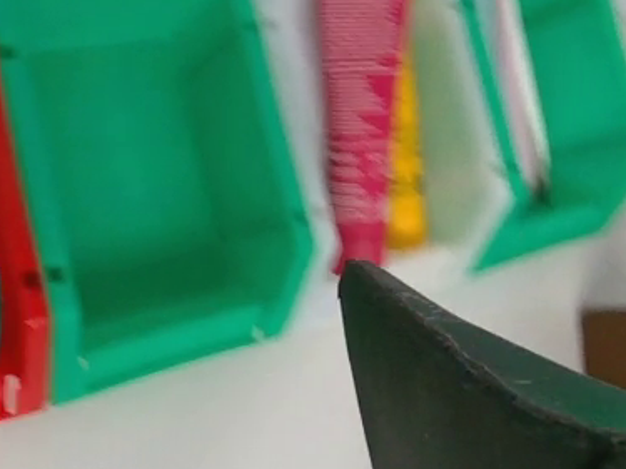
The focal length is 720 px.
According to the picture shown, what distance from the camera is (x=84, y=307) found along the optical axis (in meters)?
0.34

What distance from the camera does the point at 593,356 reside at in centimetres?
50.7

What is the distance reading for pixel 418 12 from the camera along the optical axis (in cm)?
39.1

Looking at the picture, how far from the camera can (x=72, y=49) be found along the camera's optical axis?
1.142 ft

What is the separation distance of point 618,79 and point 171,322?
30.5 centimetres

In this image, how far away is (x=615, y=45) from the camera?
0.45 m

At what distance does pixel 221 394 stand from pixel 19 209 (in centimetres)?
16.4

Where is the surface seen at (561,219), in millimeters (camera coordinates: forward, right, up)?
(460, 144, 10)

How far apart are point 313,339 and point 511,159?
0.14 m

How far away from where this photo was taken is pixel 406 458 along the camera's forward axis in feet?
0.38

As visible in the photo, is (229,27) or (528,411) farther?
(229,27)

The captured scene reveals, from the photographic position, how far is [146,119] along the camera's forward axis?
0.37 meters

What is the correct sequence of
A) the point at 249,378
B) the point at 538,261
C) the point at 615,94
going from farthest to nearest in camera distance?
the point at 538,261 → the point at 615,94 → the point at 249,378

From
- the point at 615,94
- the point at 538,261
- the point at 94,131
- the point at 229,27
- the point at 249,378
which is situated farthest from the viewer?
the point at 538,261

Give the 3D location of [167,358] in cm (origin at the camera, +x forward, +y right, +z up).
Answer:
(32.4, -6.6, -5.6)

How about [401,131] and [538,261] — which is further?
[538,261]

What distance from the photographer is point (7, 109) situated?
0.26m

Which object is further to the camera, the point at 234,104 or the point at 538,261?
the point at 538,261

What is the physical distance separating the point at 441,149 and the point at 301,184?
0.363 ft

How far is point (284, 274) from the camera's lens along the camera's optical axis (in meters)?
0.34

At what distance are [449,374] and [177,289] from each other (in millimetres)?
284

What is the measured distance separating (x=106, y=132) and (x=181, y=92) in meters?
0.05

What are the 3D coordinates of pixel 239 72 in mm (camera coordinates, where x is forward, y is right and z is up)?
(332, -35, 76)
